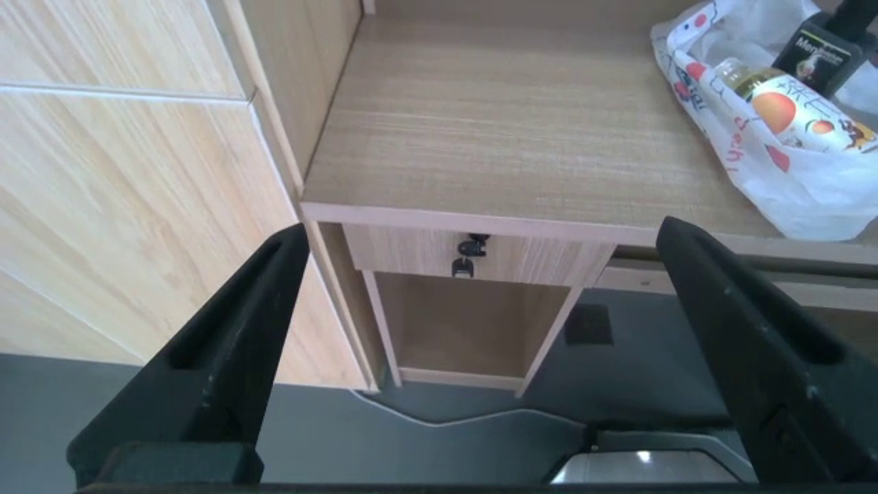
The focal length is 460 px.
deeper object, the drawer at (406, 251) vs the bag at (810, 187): The drawer
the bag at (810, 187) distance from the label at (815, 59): 7 in
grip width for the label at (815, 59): 2 in
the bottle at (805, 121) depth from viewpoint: 16 in
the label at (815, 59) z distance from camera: 17 in
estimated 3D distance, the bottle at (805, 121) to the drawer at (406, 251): 16 in
